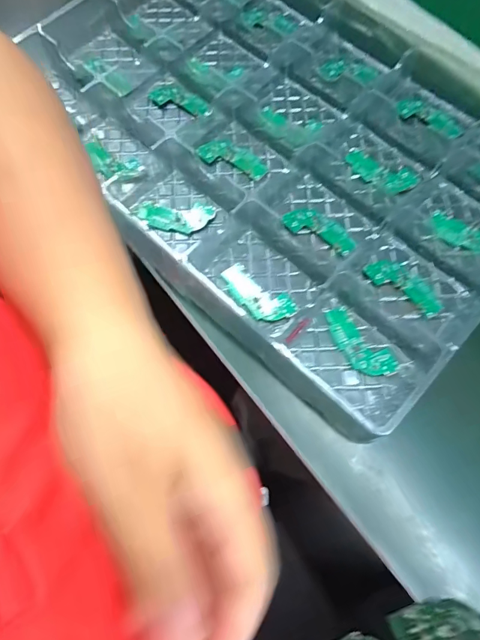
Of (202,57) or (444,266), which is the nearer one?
(444,266)

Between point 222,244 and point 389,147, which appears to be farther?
point 389,147

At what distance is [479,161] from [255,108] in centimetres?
20.3

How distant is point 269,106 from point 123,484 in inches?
14.31

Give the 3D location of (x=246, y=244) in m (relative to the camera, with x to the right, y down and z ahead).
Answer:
(0.006, -0.063, 0.335)

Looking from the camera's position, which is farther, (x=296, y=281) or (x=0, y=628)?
(x=296, y=281)

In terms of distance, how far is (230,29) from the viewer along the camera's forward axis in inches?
16.63

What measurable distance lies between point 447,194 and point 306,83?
0.562 ft

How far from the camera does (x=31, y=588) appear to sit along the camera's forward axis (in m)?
0.146

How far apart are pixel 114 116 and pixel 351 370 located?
0.314 meters

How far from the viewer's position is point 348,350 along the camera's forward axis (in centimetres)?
30.1

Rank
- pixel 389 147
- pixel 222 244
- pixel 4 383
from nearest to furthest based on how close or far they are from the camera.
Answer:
1. pixel 4 383
2. pixel 222 244
3. pixel 389 147

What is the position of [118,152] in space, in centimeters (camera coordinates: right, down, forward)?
(-11.0, -15.2, 36.6)

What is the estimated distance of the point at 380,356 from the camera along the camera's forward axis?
29.8cm

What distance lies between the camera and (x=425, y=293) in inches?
12.47

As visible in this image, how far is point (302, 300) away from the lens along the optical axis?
0.316m

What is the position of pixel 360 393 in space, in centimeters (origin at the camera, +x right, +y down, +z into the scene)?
(8.7, 5.3, 29.3)

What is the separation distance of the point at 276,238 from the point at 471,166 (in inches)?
7.19

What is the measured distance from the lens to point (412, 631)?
18.7cm

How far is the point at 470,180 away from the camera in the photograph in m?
0.348

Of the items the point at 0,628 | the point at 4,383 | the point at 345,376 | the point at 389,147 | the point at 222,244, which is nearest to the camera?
the point at 0,628

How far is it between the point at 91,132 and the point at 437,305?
33.5 cm

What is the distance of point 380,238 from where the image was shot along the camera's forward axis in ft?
1.098
